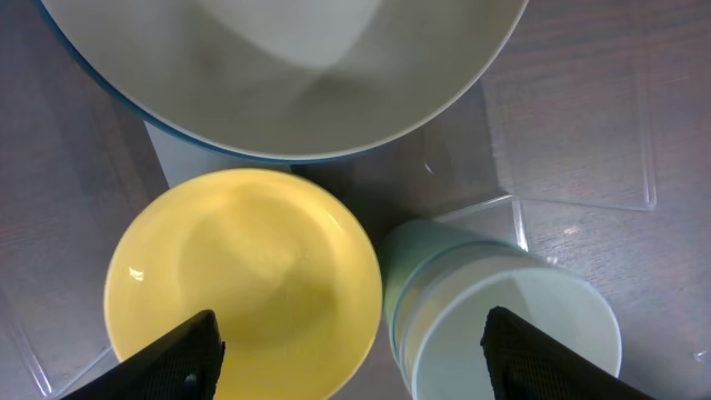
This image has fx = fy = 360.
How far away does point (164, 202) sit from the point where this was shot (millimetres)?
About 154 millimetres.
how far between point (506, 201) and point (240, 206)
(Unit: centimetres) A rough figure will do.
It comes to 18 centimetres.
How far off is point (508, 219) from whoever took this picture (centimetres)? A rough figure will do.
It's 26 centimetres away.
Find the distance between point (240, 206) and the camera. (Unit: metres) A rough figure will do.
Close to 0.18 metres.
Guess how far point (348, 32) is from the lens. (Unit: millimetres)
Looks like 192 millimetres.
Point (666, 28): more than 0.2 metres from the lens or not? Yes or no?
Yes
